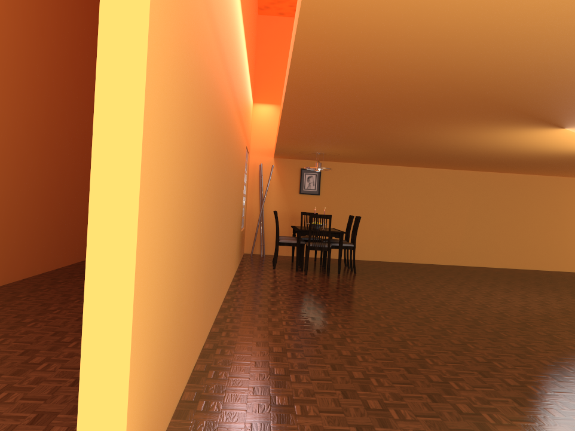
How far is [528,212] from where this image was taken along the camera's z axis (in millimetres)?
9555

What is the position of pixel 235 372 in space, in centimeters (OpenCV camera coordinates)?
(-27, 81, 275)

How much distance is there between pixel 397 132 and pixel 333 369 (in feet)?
10.7

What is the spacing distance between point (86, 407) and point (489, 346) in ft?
9.82

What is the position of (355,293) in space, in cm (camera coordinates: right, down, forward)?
(72, 83, 562)

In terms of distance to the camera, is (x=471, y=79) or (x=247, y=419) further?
(x=471, y=79)

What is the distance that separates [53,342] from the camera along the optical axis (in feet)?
10.1

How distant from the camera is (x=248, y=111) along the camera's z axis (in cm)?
760

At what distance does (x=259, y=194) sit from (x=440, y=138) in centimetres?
422

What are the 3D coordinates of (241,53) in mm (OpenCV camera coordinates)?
(-451, -1577, 5168)

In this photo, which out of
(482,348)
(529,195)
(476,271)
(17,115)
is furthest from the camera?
(529,195)

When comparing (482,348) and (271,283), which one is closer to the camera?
(482,348)

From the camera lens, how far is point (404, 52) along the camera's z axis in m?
2.76

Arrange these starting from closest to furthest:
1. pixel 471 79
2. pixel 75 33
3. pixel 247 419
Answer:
pixel 247 419, pixel 471 79, pixel 75 33

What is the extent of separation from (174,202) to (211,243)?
145cm

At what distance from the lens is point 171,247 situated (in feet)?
6.17

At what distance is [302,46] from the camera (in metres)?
2.78

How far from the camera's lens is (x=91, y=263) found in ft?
4.46

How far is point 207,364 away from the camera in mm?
2844

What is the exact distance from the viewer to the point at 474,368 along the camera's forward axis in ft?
10.1

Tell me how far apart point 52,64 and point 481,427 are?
5359 mm

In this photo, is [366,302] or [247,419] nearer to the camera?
[247,419]

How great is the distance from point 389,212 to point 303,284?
12.7 ft
